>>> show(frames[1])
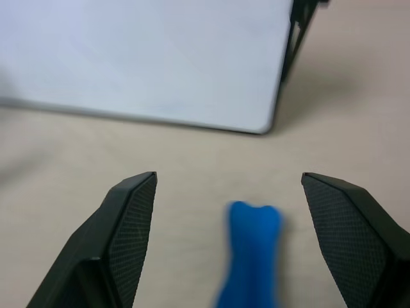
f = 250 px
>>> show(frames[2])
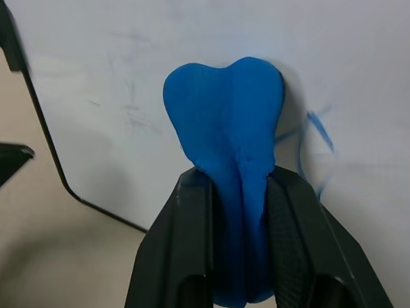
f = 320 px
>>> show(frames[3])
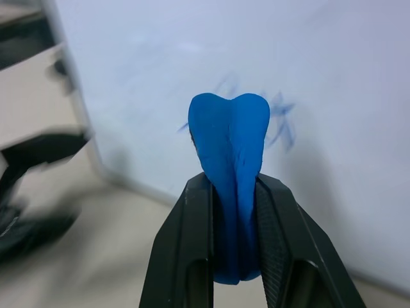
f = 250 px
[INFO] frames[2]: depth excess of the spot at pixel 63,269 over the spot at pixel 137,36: 0.07 meters
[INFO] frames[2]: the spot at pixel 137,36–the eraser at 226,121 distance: 0.05 meters
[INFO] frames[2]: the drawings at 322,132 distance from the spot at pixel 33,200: 0.18 meters
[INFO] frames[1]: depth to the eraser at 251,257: 0.15 meters
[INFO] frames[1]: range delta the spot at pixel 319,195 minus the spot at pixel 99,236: 0.03 meters
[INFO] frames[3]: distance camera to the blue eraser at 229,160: 0.09 meters
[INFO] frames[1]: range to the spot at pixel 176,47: 0.19 meters
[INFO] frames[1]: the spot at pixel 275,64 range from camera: 0.18 meters
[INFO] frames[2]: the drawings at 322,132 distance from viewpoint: 0.10 meters
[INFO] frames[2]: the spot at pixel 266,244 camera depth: 0.08 meters
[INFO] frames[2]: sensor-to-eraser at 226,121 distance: 0.09 meters
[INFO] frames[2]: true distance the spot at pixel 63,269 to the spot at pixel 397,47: 0.19 meters
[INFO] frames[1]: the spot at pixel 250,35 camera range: 0.17 meters
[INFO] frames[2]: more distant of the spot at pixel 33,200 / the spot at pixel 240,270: The spot at pixel 33,200
